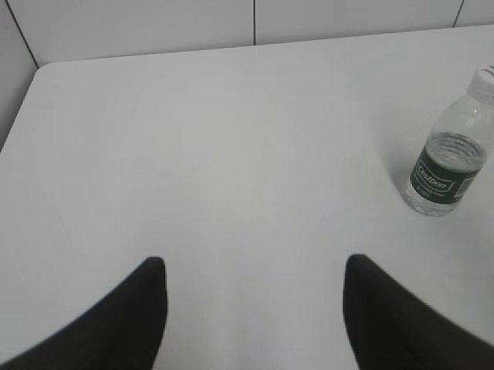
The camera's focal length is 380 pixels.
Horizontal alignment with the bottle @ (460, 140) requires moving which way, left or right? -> right
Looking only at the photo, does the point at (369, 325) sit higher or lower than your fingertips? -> lower
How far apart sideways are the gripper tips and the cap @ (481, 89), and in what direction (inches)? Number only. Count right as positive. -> 8.3
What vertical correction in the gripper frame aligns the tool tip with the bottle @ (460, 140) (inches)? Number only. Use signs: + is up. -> -1.1
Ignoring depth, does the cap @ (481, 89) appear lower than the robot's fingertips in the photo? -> no
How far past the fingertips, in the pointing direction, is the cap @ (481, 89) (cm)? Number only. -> 26.0
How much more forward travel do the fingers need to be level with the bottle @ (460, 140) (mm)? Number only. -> 262
